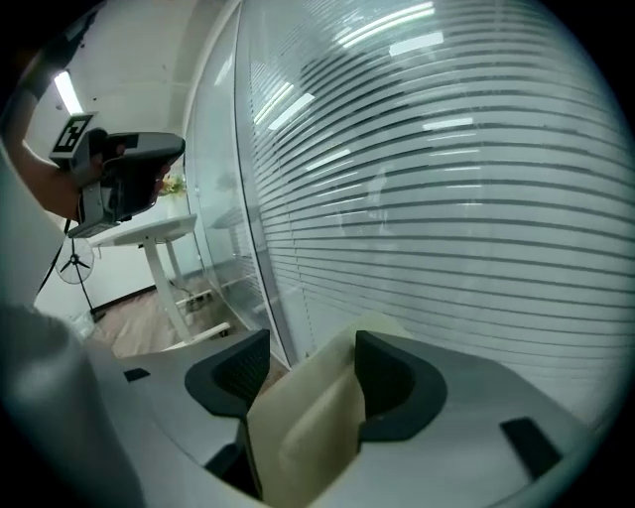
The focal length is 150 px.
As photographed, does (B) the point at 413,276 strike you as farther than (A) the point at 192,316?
No

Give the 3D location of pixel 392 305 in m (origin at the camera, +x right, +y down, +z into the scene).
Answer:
(0.124, 0.088, 0.229)

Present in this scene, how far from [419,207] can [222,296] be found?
4.614 feet

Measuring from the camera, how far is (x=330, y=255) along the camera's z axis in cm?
29.3

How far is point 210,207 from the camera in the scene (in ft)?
2.367

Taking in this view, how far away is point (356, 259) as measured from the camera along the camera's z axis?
25.6 cm

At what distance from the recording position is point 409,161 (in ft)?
0.520

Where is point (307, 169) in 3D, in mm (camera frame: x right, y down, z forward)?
(-22, -164, 271)

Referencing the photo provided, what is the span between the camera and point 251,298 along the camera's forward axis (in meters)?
0.611

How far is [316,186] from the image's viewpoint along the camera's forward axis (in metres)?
0.269

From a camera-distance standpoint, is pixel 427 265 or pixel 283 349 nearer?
pixel 427 265

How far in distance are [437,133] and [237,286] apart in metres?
0.867

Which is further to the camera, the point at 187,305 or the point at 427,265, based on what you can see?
the point at 187,305

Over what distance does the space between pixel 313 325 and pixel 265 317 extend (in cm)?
26.6

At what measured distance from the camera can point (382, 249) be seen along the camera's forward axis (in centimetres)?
22.0

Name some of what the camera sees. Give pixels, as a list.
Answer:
- cream lid [303, 428]

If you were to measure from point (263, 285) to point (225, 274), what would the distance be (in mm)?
513

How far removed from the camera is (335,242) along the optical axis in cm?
27.6
